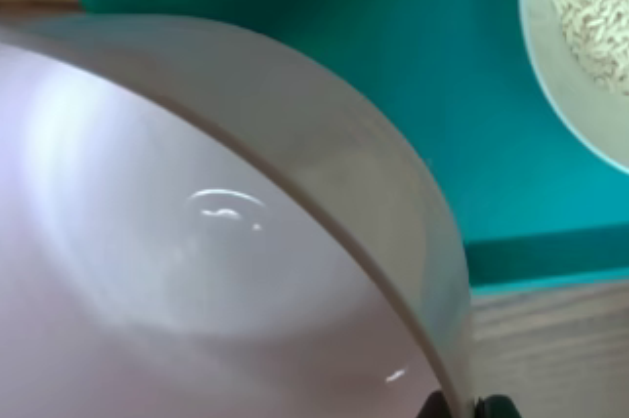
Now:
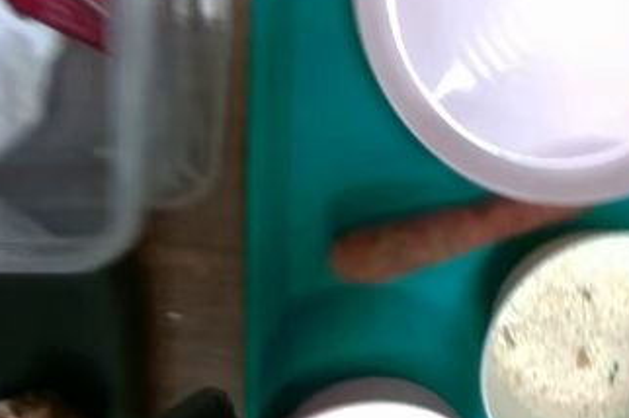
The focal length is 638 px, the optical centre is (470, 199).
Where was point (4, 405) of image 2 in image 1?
out of view
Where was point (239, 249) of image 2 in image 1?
out of view
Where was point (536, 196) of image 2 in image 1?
out of view
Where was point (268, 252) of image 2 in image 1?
out of view
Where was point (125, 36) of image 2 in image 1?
out of view
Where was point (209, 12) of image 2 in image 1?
out of view
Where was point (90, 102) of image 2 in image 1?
out of view
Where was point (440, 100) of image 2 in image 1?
out of view
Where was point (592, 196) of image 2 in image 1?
out of view
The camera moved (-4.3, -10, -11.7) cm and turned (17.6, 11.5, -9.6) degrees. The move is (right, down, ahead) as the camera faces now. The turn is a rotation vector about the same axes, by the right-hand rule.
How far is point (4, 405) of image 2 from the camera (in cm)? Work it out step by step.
In image 1: out of view, so can't triangulate
Depth: about 27.6 cm
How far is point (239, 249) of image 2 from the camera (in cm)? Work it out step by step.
In image 1: out of view, so can't triangulate
Depth: about 29.2 cm
